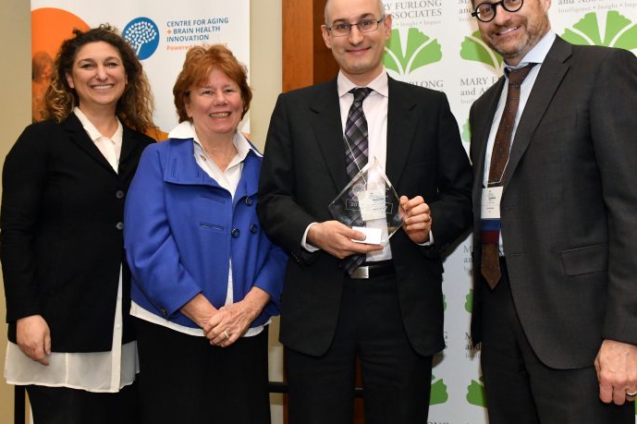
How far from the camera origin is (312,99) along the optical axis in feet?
6.75

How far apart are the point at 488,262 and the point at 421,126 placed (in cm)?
49

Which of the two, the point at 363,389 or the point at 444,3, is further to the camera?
the point at 444,3

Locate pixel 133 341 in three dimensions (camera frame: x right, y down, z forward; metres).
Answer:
(-0.65, 0.45, 2.19)

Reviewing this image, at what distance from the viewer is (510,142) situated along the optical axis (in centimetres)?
176

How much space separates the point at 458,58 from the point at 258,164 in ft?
3.26

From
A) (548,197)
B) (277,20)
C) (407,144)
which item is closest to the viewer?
(548,197)

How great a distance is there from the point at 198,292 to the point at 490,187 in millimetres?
948

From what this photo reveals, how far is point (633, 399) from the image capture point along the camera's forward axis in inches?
61.4

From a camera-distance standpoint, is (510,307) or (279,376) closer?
(510,307)

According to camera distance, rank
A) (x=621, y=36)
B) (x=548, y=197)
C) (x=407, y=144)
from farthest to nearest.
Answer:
(x=621, y=36) > (x=407, y=144) > (x=548, y=197)

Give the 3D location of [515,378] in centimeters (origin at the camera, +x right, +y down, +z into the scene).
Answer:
(56, 47, 177)

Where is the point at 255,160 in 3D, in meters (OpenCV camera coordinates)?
(-0.22, -0.18, 2.20)

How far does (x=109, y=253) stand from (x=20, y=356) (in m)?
0.45

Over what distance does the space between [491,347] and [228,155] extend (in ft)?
3.51

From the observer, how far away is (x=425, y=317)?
1879mm

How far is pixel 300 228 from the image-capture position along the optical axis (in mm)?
1845

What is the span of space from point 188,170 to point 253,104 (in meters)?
1.08

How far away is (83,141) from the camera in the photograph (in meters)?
2.16

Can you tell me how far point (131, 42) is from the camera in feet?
9.60

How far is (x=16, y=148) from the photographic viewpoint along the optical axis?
2135 mm

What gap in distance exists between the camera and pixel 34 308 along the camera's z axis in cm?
206

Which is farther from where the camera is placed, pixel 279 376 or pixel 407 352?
pixel 279 376
